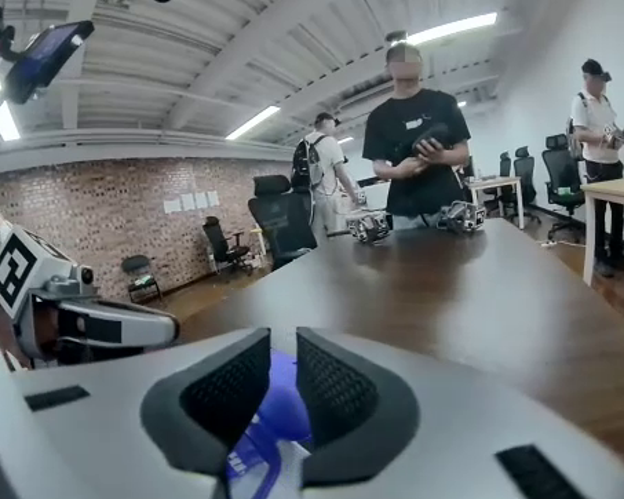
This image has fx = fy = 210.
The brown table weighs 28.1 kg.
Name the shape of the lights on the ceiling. Long, thin rectangles
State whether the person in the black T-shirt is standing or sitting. The person is standing.
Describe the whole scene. A gripper with two dark jaws is in front of a brown table in an office-like room with a brick-patterned wall. Three people are in the room, one in black behind the table and two in white tops farther off. Several dark office chairs stand around the room.
am i right that pixel <431, 58> is further from camera than the dark shirt seen at <411, 196> yep
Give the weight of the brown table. The brown table weighs 28.1 kg.
Estimate the distance that separates the dark shirt seen at <411, 196> and pixel <226, 40>. Answer in centimetres. Roughly is fine. Write numbers in words. two hundred fifty-five centimetres
How far back from the lens is pixel <354, 62>, in centimetres? Roughly is fine. Write numbers in words. two hundred forty-six centimetres
